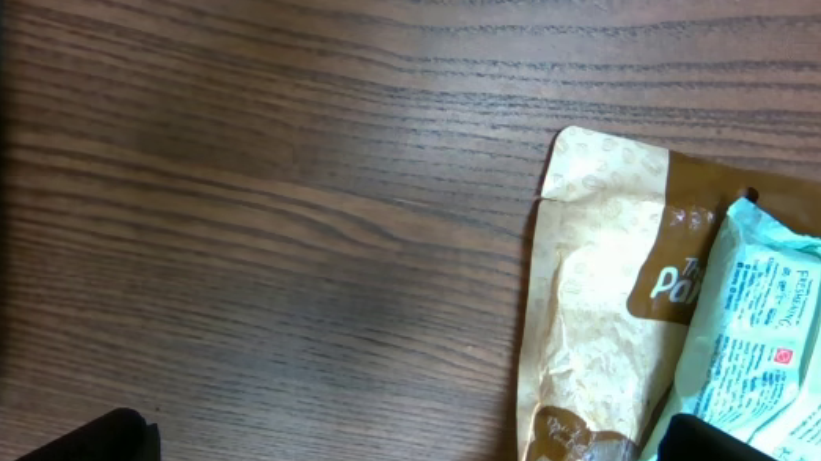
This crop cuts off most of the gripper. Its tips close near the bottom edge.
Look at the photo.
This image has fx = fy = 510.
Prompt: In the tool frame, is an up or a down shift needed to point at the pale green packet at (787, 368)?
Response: The gripper should go down.

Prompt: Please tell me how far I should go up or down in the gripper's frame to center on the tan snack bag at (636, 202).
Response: I'd say 8 millimetres up.

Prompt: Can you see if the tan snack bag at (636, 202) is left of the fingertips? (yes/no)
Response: No.

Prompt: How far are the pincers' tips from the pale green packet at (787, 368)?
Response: 158 millimetres from the fingertips.

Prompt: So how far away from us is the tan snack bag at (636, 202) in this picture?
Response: The depth is 187 millimetres.

